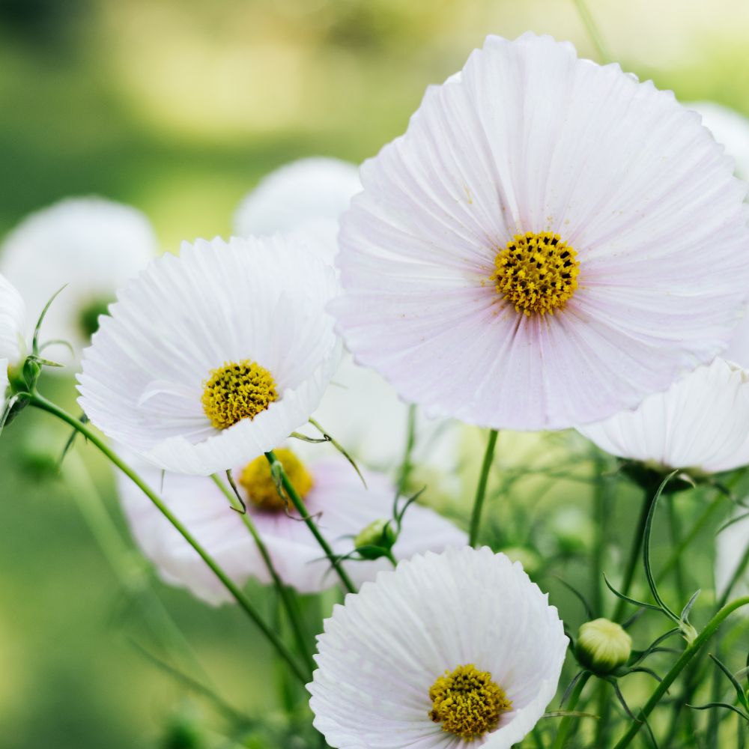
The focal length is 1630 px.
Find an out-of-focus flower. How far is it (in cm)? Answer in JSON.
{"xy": [276, 523], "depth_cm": 34.3}
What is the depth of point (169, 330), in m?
0.294
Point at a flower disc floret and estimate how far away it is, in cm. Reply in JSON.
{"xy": [536, 273], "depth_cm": 28.6}
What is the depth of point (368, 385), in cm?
39.0
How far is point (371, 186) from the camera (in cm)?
27.6
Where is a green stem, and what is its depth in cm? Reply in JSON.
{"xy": [177, 525], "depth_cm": 27.4}
